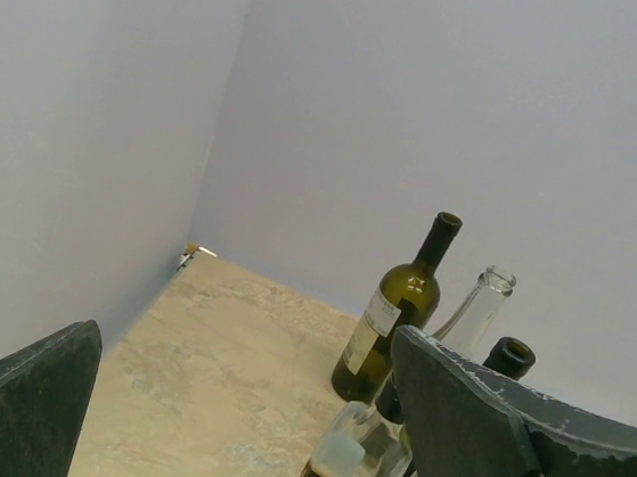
> Need depth of pixel (x=169, y=151) from the camera.
(a) 21.1 cm (b) 12.1 cm (c) 37.0 cm (d) 64.9 cm
d
> Need depth of pixel (x=251, y=432) from the camera.
(a) 98.9 cm (b) 58.8 cm
b
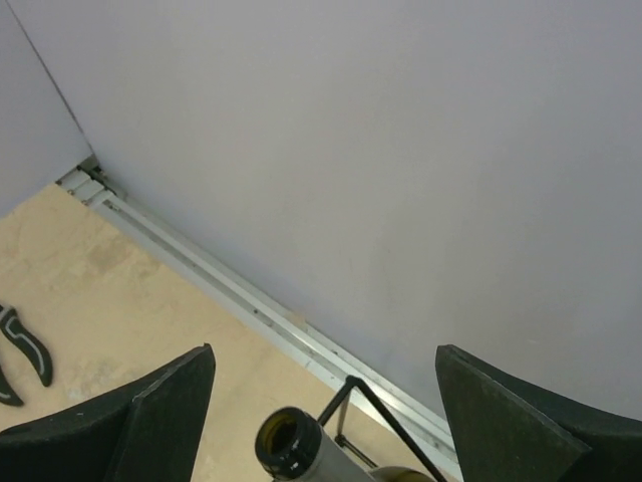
> Need depth of pixel (x=577, y=332) from the camera.
(a) 25.1 cm (b) 14.5 cm (c) 8.4 cm
a
> Need depth of pixel (x=212, y=233) from the camera.
(a) 52.0 cm (b) 86.0 cm
a
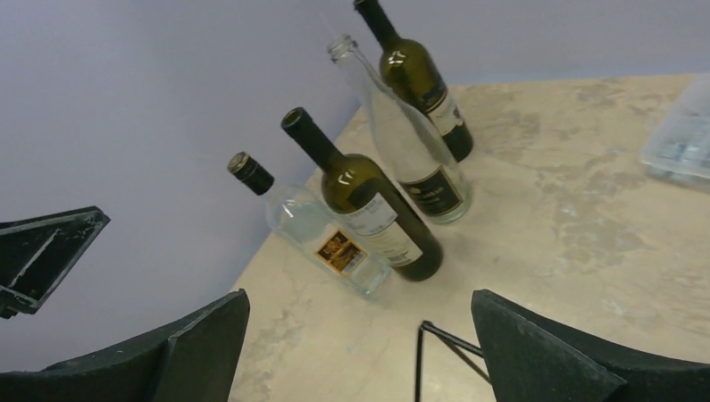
> Need depth of pixel (x=403, y=264) from the camera.
(a) 82.1 cm (b) 216.1 cm (c) 50.6 cm (d) 133.2 cm
c
> Need depth of pixel (x=325, y=208) from the camera.
(a) 85.5 cm (b) 47.8 cm
b
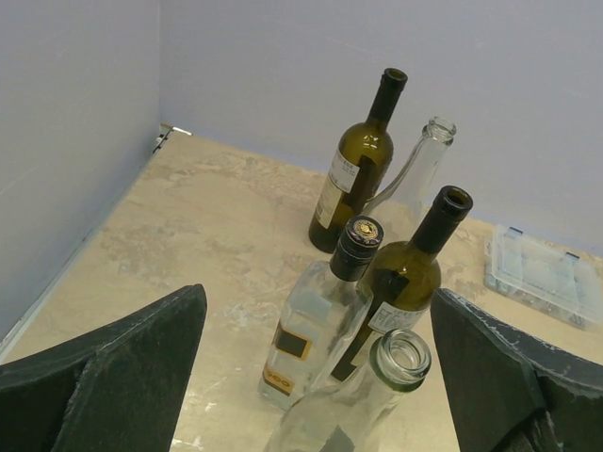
> Need depth of pixel (x=67, y=299) from the camera.
(a) 173.0 cm (b) 93.7 cm (c) 50.7 cm (d) 319.5 cm
c
> Need depth of pixel (x=237, y=245) from the camera.
(a) 90.9 cm (b) 133.1 cm (c) 194.8 cm (d) 62.1 cm
d
